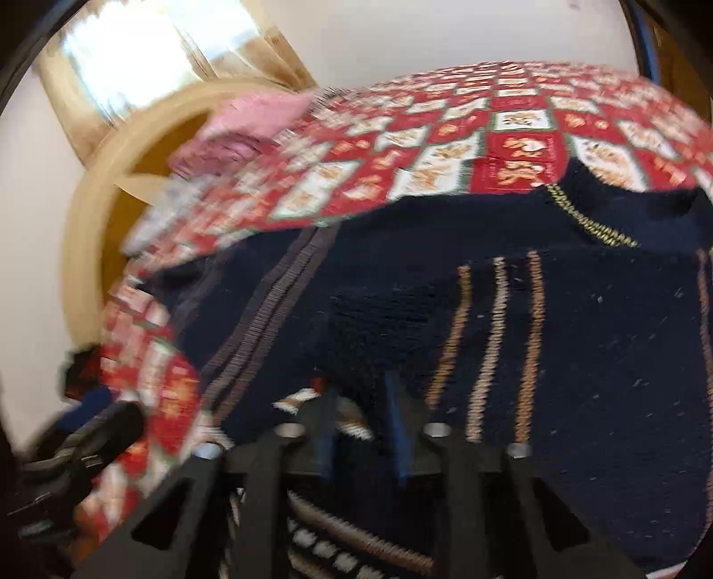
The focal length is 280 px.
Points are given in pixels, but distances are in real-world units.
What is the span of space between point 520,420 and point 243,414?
136mm

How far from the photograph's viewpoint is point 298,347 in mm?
148

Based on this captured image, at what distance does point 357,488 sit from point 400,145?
13.25 inches

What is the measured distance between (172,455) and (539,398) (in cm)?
22.7

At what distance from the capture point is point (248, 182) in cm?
48.1

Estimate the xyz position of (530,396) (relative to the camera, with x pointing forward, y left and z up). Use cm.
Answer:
(8.4, -6.4, -3.3)

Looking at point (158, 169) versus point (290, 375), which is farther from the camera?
point (158, 169)

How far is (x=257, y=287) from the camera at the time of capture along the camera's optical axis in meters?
0.203

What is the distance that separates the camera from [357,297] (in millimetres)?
145

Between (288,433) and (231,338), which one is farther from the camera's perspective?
(231,338)

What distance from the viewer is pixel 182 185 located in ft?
2.594

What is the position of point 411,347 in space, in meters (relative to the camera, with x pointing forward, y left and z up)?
(0.120, -0.022, -0.018)

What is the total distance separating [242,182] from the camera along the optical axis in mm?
514

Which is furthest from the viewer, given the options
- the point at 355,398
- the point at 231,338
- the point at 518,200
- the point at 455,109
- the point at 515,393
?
the point at 455,109

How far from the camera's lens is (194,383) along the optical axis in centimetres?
17.7

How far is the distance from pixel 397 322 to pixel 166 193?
1.071m

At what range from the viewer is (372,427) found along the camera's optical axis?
0.105m

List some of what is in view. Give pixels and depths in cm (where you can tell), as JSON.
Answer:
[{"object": "folded sleeve", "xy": [264, 319], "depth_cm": 17.5}, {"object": "sweater", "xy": [602, 356]}]
